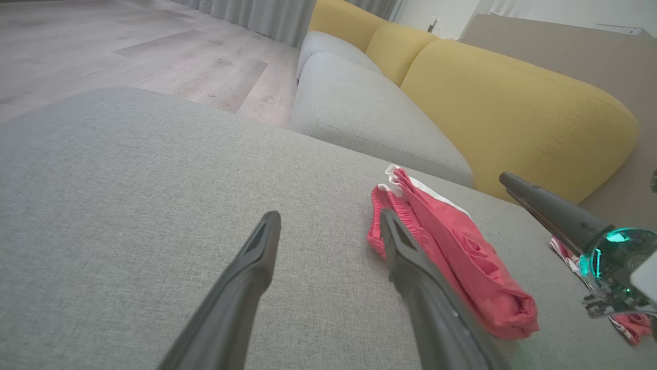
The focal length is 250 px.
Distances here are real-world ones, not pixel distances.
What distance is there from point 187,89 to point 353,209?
1321mm

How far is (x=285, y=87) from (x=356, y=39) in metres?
1.21

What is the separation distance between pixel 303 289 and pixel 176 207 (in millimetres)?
133

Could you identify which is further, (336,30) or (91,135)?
(336,30)

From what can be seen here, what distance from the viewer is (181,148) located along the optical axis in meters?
0.28

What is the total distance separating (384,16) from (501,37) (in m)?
2.39

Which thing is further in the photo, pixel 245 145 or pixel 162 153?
pixel 245 145

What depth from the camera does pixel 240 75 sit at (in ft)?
5.49

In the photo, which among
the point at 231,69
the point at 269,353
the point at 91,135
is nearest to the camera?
the point at 269,353

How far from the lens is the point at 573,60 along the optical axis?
905 mm

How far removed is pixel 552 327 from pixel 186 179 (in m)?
0.43

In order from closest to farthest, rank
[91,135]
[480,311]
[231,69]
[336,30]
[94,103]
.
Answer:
[480,311] < [91,135] < [94,103] < [231,69] < [336,30]

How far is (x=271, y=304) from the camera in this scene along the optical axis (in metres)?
0.19

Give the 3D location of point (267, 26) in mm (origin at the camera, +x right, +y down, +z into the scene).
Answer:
(-779, -2157, 3140)

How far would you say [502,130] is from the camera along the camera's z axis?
0.78 metres

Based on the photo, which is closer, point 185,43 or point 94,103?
point 94,103

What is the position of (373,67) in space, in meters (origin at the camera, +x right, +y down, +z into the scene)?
(0.312, -0.892, 1.725)

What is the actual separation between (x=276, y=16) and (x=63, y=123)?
11.733 feet

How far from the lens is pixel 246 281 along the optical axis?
0.237 feet

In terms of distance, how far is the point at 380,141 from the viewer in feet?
2.19

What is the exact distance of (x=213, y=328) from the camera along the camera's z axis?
0.06 m

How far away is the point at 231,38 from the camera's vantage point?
2411mm

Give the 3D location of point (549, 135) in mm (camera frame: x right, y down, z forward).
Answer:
(588, -160, 644)
